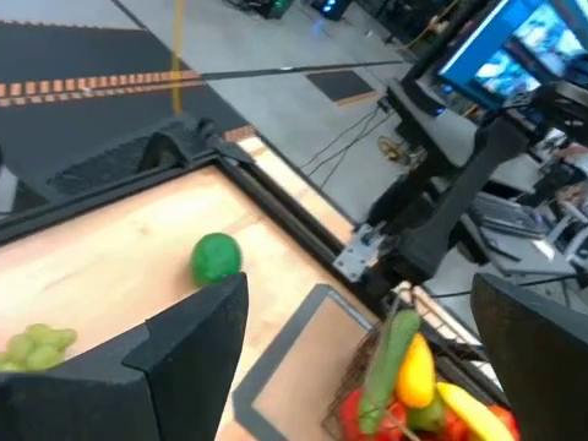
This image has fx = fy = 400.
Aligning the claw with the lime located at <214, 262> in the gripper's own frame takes 15 cm left and 16 cm down.
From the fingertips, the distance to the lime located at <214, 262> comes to 41 cm.
